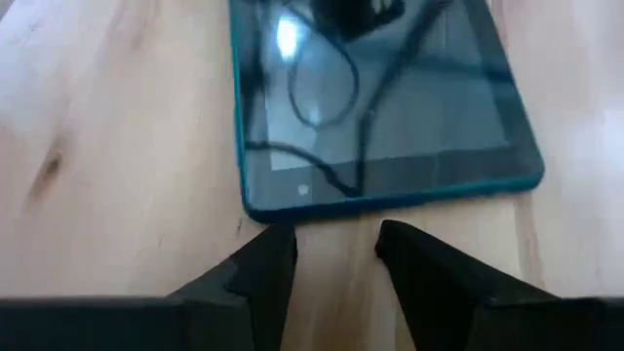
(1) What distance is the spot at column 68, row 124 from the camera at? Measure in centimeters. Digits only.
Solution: 11.1
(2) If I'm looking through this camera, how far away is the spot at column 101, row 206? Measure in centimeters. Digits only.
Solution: 10.1
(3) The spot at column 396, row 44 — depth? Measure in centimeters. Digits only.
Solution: 12.7
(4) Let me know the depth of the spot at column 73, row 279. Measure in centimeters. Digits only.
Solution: 9.4
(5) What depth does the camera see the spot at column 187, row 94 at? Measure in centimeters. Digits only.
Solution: 11.8
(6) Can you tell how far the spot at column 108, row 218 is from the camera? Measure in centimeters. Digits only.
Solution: 10.0
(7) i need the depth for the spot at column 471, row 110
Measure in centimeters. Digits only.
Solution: 11.6
